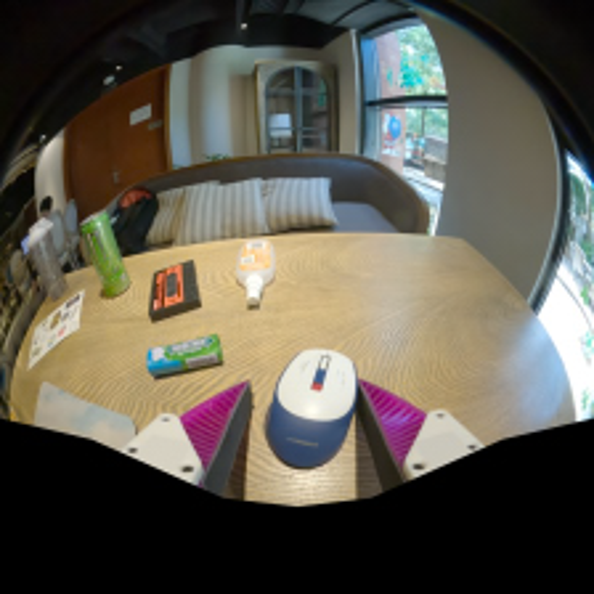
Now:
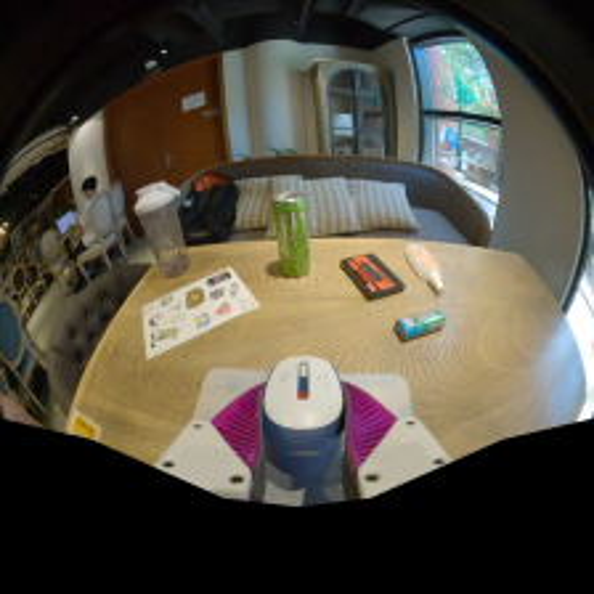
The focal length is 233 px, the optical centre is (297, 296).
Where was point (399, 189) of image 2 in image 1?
[320, 184]
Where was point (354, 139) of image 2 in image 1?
[292, 139]
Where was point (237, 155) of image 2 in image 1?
[175, 165]
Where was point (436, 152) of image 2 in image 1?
[379, 144]
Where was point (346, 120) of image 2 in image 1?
[283, 120]
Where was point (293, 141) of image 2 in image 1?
[230, 146]
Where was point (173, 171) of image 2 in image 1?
[119, 185]
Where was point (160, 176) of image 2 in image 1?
[107, 192]
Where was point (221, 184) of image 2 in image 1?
[143, 198]
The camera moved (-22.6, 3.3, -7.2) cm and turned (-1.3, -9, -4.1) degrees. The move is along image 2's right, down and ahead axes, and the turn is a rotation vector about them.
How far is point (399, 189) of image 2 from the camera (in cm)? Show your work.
Same point in image 1: (320, 184)
Lens distortion: too large to triangulate
Depth ≈ 111.0 cm
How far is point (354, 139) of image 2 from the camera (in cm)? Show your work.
Same point in image 1: (292, 139)
Lens distortion: too large to triangulate
Depth ≈ 194.7 cm
